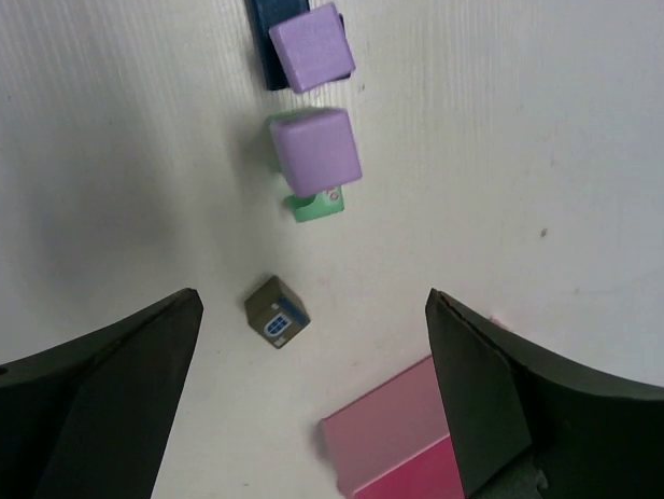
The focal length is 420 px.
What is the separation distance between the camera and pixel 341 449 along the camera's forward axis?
0.305 meters

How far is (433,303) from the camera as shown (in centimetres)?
14.6

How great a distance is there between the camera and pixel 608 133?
0.315 meters

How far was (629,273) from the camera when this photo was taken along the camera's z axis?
37.3cm

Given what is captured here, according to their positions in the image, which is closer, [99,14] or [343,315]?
[99,14]

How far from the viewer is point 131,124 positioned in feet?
0.753

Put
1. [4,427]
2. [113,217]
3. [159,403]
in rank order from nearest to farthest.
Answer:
[4,427] → [159,403] → [113,217]

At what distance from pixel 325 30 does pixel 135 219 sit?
151 millimetres

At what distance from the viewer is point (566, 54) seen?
284 mm

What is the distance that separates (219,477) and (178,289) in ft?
0.549

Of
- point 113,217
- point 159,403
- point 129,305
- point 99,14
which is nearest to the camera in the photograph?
point 159,403

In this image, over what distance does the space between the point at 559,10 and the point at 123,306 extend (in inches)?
13.30

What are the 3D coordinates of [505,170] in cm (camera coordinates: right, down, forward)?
(12.5, -5.7, 30.3)

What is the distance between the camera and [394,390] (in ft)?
1.078

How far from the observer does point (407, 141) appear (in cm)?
27.6

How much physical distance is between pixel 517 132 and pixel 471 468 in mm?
253

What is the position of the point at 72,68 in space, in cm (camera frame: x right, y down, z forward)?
(-13.3, -9.3, 21.3)

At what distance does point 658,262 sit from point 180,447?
1.431ft

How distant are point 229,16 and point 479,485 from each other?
23.7cm

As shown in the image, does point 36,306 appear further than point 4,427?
Yes

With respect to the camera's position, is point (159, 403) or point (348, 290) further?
point (348, 290)

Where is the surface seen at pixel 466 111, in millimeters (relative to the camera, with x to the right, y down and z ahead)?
(89, -91, 279)

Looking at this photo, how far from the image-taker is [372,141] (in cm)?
26.9
